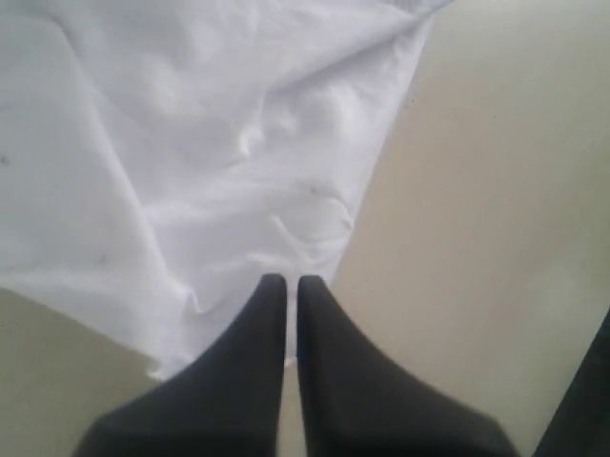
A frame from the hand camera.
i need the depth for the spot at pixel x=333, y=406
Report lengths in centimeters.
6.1 centimeters from the camera.

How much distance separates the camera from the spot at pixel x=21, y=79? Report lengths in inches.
Maybe 7.5 inches.

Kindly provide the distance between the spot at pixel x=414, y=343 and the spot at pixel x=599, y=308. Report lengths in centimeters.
Roughly 18.1 centimeters in a straight line.

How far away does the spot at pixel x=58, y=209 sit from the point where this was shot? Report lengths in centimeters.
19.2 centimeters.

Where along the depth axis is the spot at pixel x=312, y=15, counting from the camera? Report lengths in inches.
The camera is 10.0 inches from the spot at pixel x=312, y=15.

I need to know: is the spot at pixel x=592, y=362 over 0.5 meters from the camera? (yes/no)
No.

